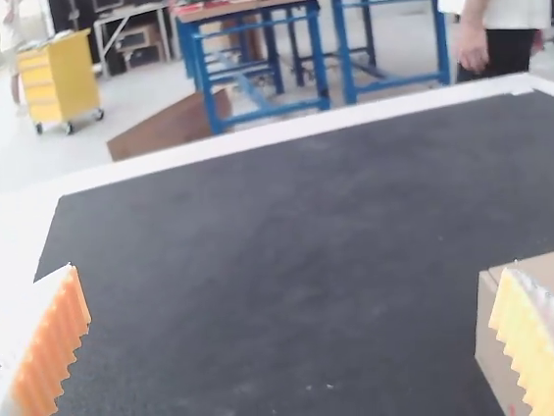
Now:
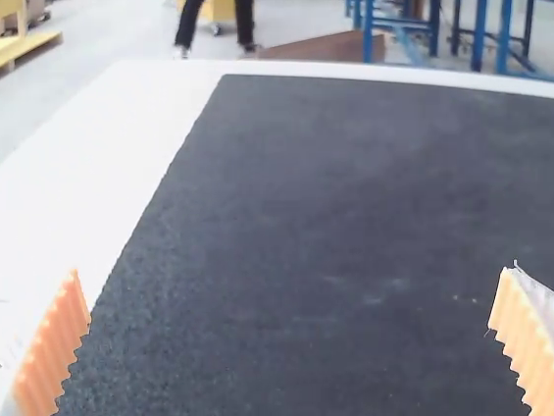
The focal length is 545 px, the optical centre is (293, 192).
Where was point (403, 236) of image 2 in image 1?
[246, 335]
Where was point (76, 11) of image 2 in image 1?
out of view
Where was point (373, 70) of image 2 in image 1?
[205, 146]
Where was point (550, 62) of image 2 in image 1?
[401, 61]
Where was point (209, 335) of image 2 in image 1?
out of view
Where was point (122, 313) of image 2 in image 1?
out of view
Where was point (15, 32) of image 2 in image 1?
out of view
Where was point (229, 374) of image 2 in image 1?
out of view
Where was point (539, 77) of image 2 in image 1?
[389, 82]
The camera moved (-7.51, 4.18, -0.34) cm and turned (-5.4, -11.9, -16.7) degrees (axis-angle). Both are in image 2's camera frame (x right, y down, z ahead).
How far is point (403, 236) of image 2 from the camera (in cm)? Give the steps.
Match in image 1: (246, 335)
Lens distortion: too large to triangulate
Estimated depth ≈ 50.0 cm
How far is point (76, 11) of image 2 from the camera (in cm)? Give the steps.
Match in image 1: out of view, so can't triangulate
Estimated depth ≈ 629.7 cm
